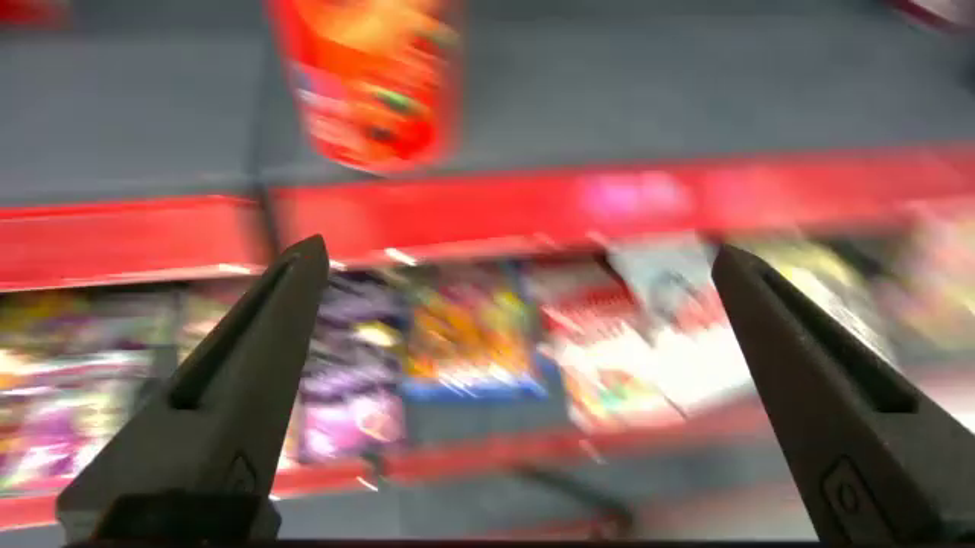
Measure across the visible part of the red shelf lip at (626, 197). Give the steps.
Physical size ≈ 3.7 cm
Edges: (624, 166), (629, 237)
Size in pixels = √((629 − 624)² + (237 − 166)²) = 71 px
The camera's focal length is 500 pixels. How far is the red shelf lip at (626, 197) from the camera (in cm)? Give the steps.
Depth = focal length × physical size / size in pixels = 500 × 3.7 / 71 = 26.1 cm
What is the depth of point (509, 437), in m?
0.58
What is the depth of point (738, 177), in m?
0.26
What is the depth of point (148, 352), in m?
0.61
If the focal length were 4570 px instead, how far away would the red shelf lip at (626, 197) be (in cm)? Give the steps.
Depth = focal length × physical size / size in pixels = 4570 × 3.7 / 71 = 238.2 cm
